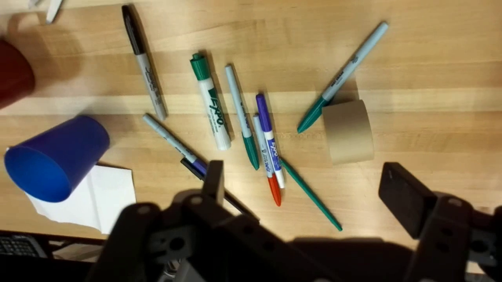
1. If the image centre were the origin and the x-axis pointed right, would the scissors's x value be positive or negative?
negative
2. Pushing the scissors away from the brown tape roll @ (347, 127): left or right, camera view?
left
3. A hand reaching in from which edge of the photo is less likely to knock the brown tape roll, right or left?
left
